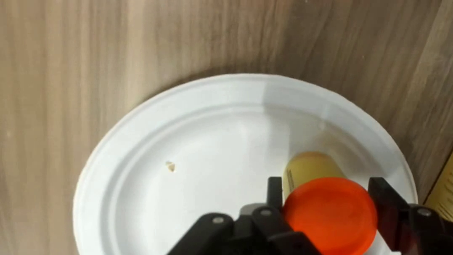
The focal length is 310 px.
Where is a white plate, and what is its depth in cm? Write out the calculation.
Position in the image: (193, 181)
Opposite edges: (73, 219), (373, 118)
Apparent size = √((373 − 73)² + (219 − 118)²) = 317 px
Physical size ≈ 18.7 cm
Distance from the camera = focal length × physical size / apparent size = 310 × 18.7 / 317 = 18.3 cm
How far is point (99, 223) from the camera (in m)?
0.198
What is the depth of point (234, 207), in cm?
21.2
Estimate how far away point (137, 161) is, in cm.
18.9
